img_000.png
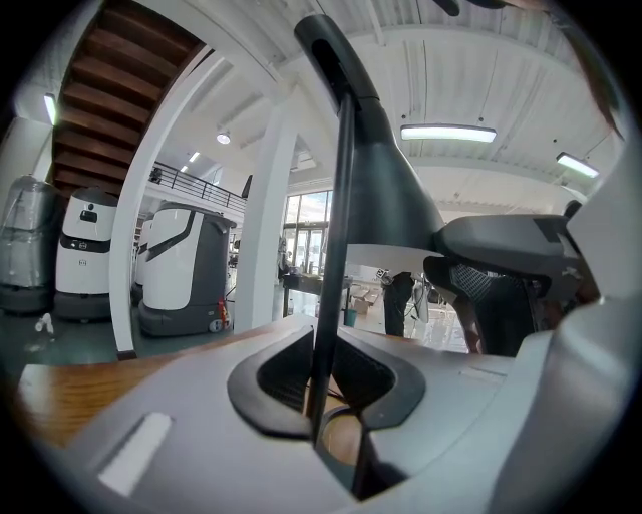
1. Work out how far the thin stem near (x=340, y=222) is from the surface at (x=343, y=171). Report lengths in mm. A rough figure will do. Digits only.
36
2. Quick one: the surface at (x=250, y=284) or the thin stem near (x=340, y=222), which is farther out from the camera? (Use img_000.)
surface at (x=250, y=284)
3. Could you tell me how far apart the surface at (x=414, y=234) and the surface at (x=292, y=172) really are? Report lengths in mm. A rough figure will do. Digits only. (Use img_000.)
7965
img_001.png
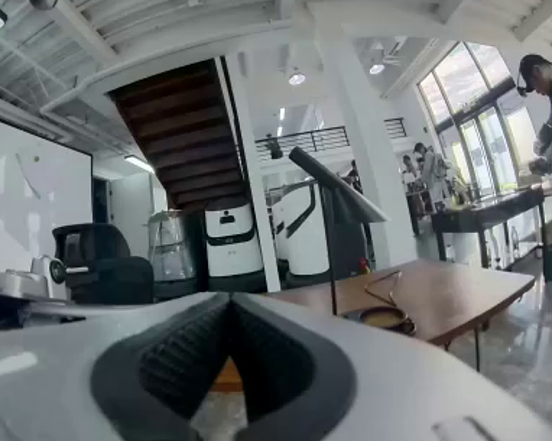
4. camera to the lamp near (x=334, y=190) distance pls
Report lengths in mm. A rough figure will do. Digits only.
588
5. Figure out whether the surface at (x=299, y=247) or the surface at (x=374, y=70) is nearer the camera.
surface at (x=299, y=247)
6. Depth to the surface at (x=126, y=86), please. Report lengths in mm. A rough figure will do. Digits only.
1743
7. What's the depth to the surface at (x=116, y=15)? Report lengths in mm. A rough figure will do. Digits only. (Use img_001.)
978
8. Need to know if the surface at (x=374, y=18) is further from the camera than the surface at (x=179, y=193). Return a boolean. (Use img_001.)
False
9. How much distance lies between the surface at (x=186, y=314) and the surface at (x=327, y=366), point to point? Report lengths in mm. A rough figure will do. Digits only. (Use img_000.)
1367
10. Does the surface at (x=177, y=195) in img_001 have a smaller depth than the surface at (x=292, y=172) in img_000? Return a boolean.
True
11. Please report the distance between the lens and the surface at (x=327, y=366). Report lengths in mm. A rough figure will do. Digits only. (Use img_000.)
87
